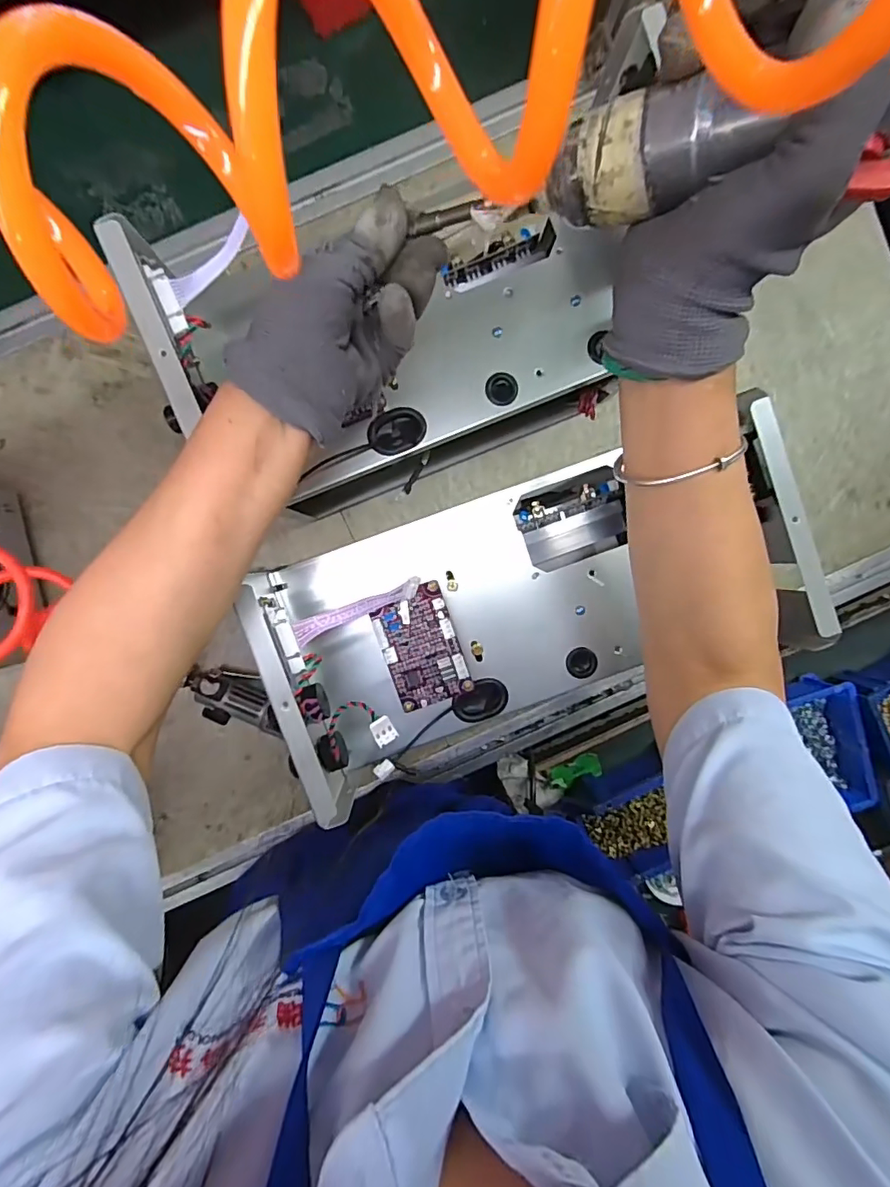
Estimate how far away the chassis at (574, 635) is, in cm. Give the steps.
Edges: (271, 708), (806, 510)
Real size ~ 43.1 cm
Apparent size = sqrt((806 - 271)**2 + (708 - 510)**2) = 570 px
Focal length ~ 530 px
Distance from the camera = focal length * real size / apparent size = 530 * 43.1 / 570 = 40.1 cm
